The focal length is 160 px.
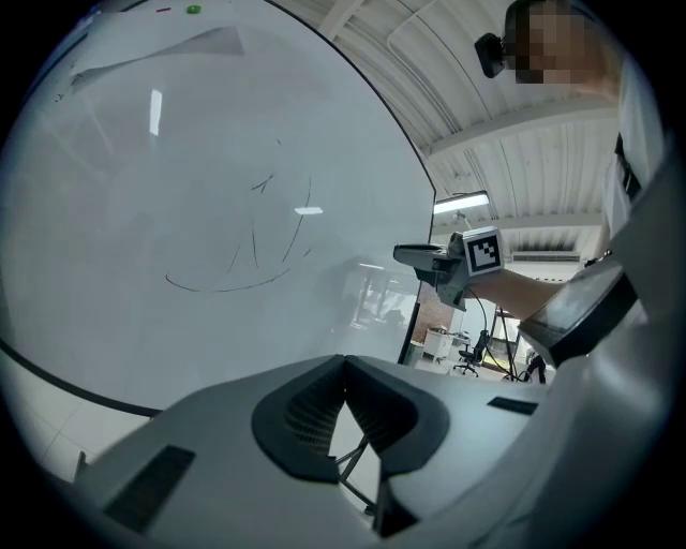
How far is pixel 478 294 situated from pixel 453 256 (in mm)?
89

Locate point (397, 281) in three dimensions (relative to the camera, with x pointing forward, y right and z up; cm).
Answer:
(52.7, 18.4, -3.2)

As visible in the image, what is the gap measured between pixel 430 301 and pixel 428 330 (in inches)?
33.63

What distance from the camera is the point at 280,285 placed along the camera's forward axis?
25.8 cm

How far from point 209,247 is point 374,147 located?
0.465 metres

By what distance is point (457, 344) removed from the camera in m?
4.044

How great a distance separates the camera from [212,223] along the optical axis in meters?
0.179

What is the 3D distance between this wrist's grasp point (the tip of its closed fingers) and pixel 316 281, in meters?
0.210

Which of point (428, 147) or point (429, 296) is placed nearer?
point (428, 147)

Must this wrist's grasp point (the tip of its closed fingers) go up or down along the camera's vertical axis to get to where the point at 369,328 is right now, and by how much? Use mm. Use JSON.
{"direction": "down", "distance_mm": 110}

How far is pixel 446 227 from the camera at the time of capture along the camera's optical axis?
3102 mm

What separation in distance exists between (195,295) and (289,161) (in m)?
0.256

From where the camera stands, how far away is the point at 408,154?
53.0cm

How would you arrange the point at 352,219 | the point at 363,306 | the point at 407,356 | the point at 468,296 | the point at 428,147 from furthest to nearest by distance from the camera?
the point at 407,356 > the point at 428,147 > the point at 363,306 > the point at 352,219 > the point at 468,296

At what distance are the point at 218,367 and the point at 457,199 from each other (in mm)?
2481

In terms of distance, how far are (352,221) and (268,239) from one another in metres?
0.193

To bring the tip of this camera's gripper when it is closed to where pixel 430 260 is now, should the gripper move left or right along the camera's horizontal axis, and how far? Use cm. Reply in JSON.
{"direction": "right", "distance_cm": 15.2}

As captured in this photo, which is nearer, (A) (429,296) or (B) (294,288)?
(B) (294,288)

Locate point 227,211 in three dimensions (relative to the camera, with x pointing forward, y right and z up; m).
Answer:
(0.190, -0.160, 0.084)

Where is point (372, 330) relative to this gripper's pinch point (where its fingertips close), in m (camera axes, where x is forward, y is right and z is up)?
(0.350, 0.081, -0.122)

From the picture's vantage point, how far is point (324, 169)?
288 millimetres

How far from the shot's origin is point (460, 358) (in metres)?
3.847

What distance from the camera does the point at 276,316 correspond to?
258mm

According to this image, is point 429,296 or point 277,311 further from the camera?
point 429,296

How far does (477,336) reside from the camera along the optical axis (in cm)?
396.4

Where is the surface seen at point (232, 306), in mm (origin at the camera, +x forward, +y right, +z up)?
(207, -161, -50)

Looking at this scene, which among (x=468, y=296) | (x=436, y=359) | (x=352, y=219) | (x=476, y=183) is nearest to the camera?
(x=468, y=296)
